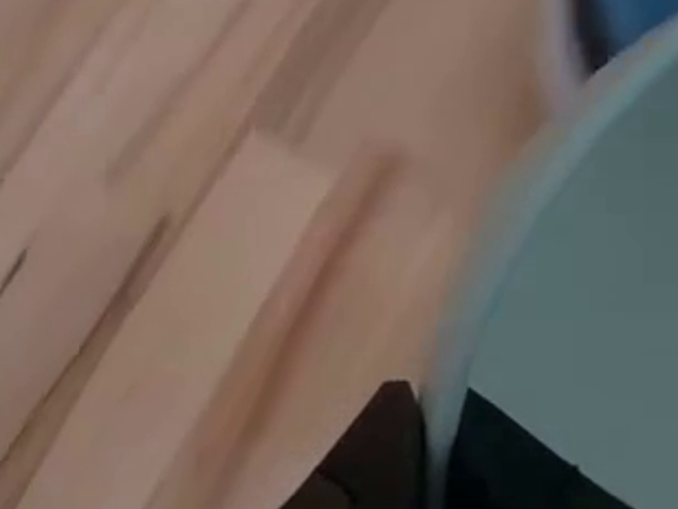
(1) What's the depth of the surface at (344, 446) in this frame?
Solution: It's about 3.2 inches away.
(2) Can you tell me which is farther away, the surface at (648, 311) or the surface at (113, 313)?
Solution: Farther: the surface at (113, 313)
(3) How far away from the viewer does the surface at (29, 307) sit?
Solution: It's about 11.3 inches away.
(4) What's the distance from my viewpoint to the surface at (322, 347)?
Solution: The camera is 11.9 inches from the surface at (322, 347).
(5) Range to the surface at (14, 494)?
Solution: 10.8 inches from the camera.
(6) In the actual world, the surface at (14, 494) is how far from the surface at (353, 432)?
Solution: 9.5 inches or so.
